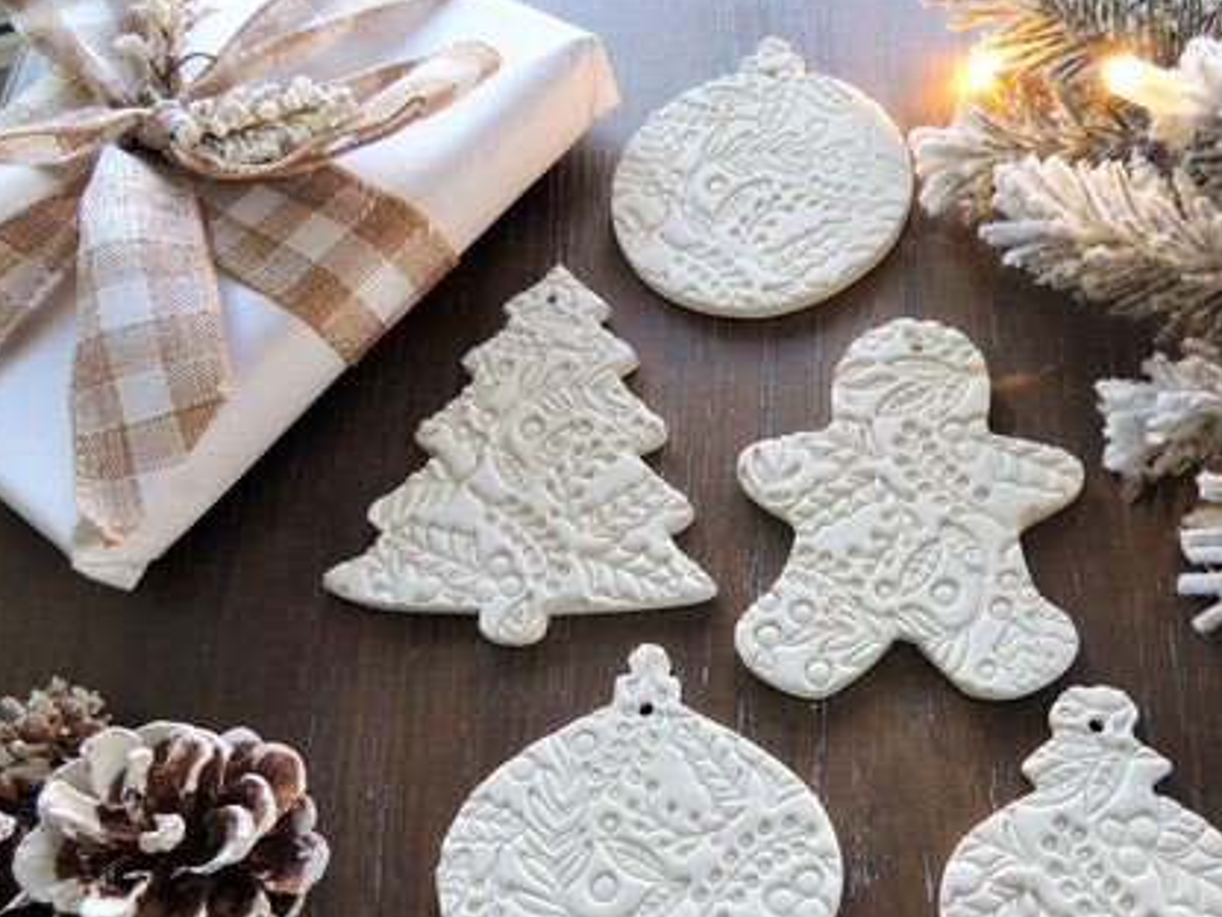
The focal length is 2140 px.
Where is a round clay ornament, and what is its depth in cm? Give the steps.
Location: (762, 189)
Edges: (618, 236), (903, 142)
Size in the image = sqrt((903 - 618)**2 + (236 - 142)**2) = 300 px
Physical size ~ 7.0 cm
Depth = focal length * physical size / size in the image = 2140 * 7.0 / 300 = 49.9 cm
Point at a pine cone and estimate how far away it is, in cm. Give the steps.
Location: (171, 856)
Edges: (33, 897), (306, 797)
Size in the image = sqrt((306 - 33)**2 + (897 - 797)**2) = 291 px
Physical size ~ 5.5 cm
Depth = focal length * physical size / size in the image = 2140 * 5.5 / 291 = 40.4 cm
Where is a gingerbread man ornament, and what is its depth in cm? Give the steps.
Location: (909, 527)
Edges: (906, 639), (912, 321)
Size in the image = sqrt((912 - 906)**2 + (639 - 321)**2) = 318 px
Physical size ~ 6.7 cm
Depth = focal length * physical size / size in the image = 2140 * 6.7 / 318 = 45.1 cm
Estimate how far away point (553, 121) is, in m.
0.495
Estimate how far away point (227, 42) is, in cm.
47.4
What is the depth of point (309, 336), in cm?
45.9
